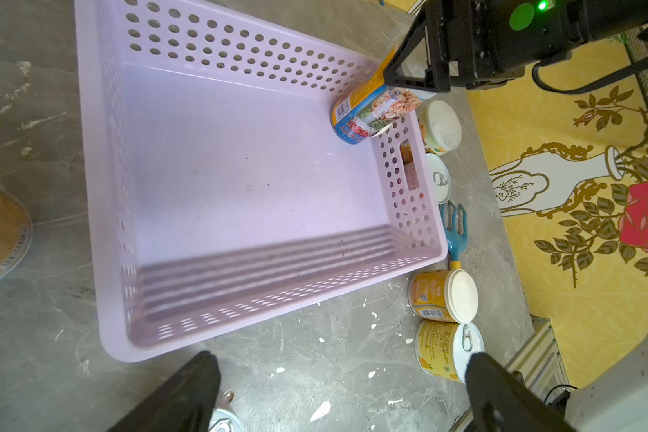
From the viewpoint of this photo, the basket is 0.29m away.
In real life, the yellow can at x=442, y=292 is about 0.09m long.
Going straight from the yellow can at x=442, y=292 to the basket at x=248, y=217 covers 0.26m.
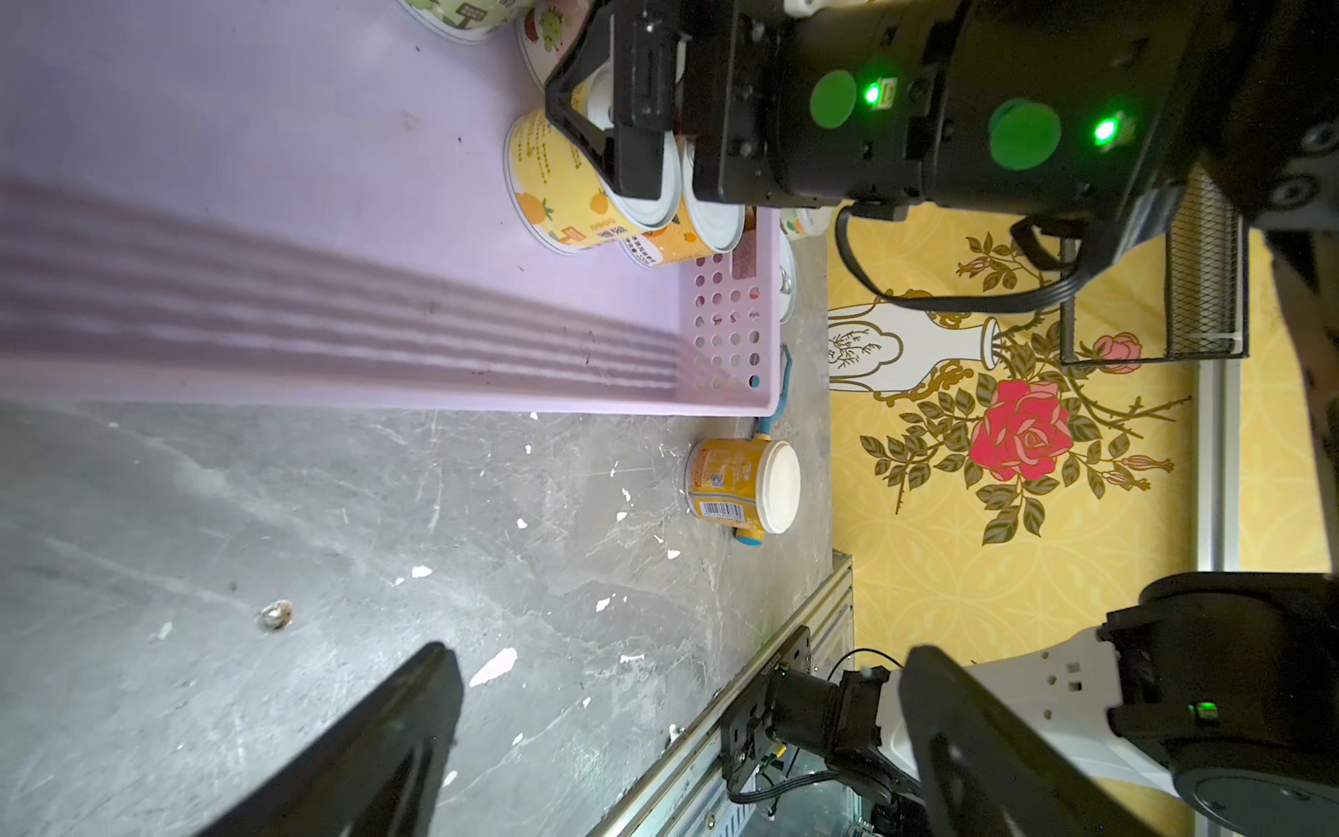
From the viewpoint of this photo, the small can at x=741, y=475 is 0.35m away.
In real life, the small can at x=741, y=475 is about 0.09m long.
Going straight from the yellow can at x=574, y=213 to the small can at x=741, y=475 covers 0.21m.
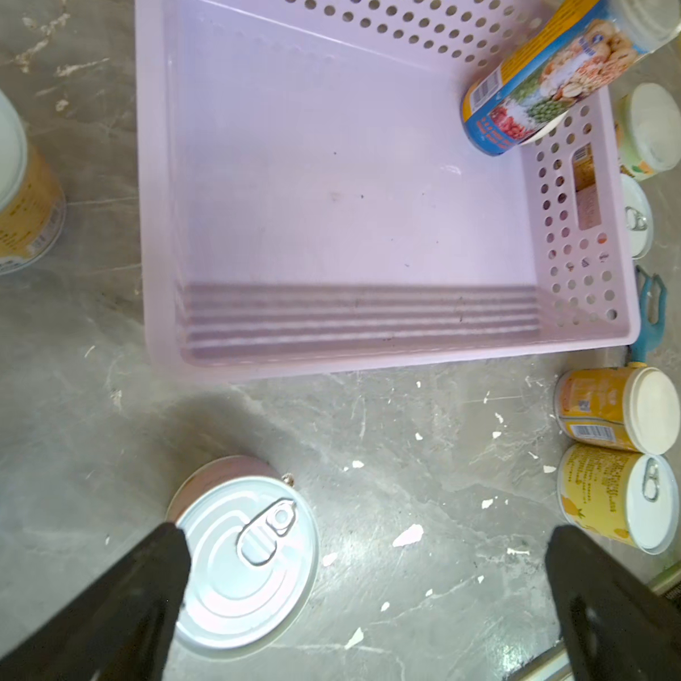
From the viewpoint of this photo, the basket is 0.29m away.
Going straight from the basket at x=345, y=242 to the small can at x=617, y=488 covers 0.29m.
